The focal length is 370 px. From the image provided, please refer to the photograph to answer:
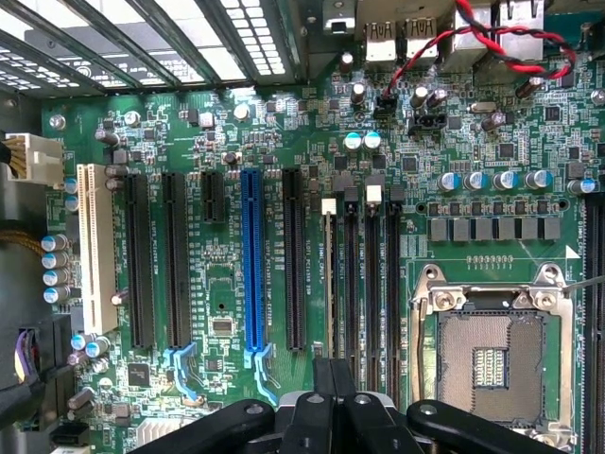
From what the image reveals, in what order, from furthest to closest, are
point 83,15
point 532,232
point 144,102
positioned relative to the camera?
1. point 144,102
2. point 532,232
3. point 83,15

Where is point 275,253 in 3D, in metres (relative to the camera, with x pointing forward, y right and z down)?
(0.192, -0.013, 0.012)

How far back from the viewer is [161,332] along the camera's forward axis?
0.20 metres

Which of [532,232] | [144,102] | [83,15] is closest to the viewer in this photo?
[83,15]

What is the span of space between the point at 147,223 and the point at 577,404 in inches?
9.23

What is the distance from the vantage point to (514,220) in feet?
0.58

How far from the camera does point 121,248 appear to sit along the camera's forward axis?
19.9 cm

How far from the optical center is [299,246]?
0.18 m

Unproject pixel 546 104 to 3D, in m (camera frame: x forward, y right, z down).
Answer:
(0.176, 0.117, -0.061)

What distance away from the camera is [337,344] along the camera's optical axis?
18.9 centimetres

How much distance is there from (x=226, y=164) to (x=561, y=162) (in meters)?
0.16

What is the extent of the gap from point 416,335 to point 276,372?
0.243 feet

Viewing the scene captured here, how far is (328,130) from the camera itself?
0.612 ft

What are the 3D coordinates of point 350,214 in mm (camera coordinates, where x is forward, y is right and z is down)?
(176, 23, -8)

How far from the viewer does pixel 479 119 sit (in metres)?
0.18

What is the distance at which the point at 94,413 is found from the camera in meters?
0.20

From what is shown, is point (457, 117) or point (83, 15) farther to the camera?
point (457, 117)

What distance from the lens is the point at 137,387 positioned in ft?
0.66

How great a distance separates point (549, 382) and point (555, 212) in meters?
0.08

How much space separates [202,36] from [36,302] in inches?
6.44

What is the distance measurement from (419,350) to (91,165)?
7.06 inches

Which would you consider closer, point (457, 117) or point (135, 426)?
point (457, 117)

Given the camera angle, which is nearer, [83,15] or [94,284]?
[83,15]
